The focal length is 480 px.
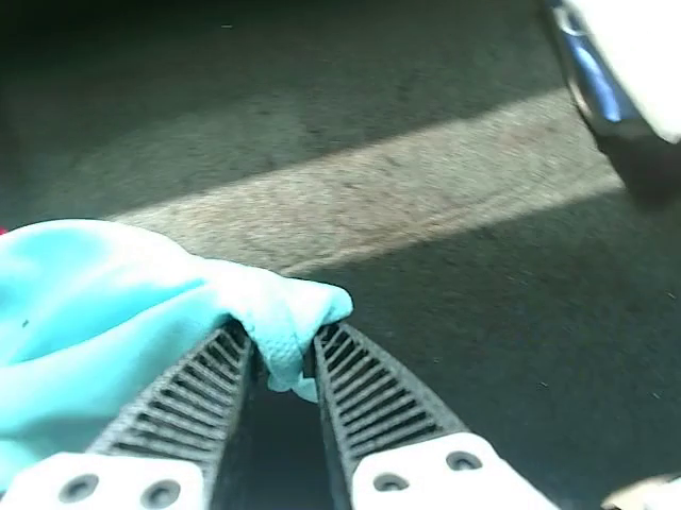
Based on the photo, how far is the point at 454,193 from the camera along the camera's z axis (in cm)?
34.2

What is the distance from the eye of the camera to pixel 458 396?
0.309 metres

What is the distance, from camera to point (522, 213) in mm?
337

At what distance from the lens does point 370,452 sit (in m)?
0.084

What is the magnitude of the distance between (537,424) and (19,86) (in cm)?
43.7

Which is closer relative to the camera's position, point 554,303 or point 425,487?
point 425,487

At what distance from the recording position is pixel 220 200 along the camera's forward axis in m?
0.343

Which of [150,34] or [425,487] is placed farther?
[150,34]

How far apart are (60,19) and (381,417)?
16.35 inches

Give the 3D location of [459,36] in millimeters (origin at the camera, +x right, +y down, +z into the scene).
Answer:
(99, -162, 372)

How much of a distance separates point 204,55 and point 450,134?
7.66 inches

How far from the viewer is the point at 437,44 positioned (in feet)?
1.214

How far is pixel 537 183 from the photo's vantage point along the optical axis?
0.342 meters

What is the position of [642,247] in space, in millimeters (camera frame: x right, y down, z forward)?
(215, -1, 334)

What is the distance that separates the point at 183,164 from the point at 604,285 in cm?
30.5

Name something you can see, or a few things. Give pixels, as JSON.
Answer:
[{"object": "turquoise shirt", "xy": [101, 307]}]

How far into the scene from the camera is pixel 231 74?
36.7cm
